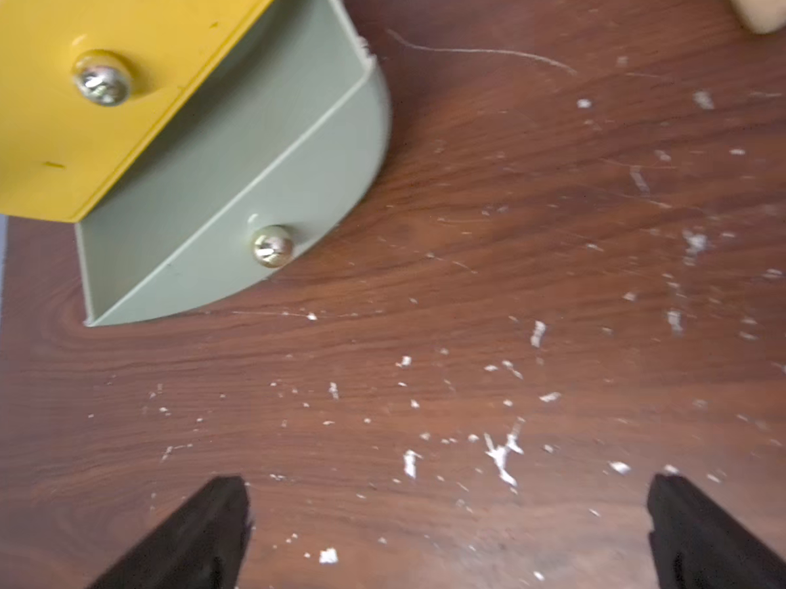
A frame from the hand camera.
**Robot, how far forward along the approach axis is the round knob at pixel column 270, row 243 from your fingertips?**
15.7 cm.

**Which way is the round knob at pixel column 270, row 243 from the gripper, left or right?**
Left.

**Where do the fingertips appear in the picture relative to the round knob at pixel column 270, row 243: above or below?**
Below.

